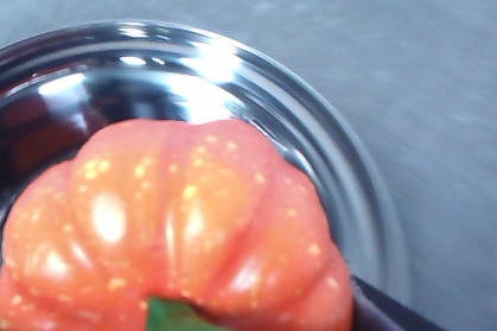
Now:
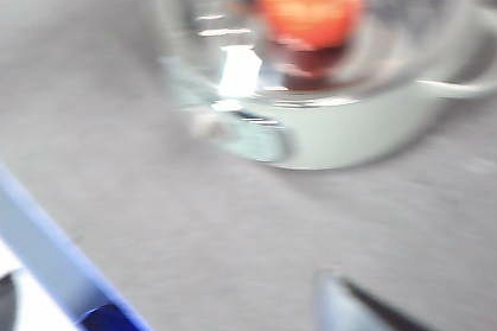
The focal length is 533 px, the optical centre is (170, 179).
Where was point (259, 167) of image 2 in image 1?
out of view
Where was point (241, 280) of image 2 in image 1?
out of view
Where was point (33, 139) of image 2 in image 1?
out of view
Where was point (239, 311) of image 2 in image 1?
out of view
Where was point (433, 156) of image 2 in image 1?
out of view
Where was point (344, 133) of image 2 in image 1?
out of view
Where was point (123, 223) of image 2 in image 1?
out of view
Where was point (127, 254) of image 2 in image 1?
out of view
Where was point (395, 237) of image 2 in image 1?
out of view
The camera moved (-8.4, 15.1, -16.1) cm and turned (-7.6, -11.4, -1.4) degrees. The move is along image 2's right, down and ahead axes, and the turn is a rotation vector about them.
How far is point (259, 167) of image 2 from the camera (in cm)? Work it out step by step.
In image 1: out of view, so can't triangulate
Depth ≈ 48.9 cm
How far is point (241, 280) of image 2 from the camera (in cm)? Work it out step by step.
In image 1: out of view, so can't triangulate
Depth ≈ 45.7 cm
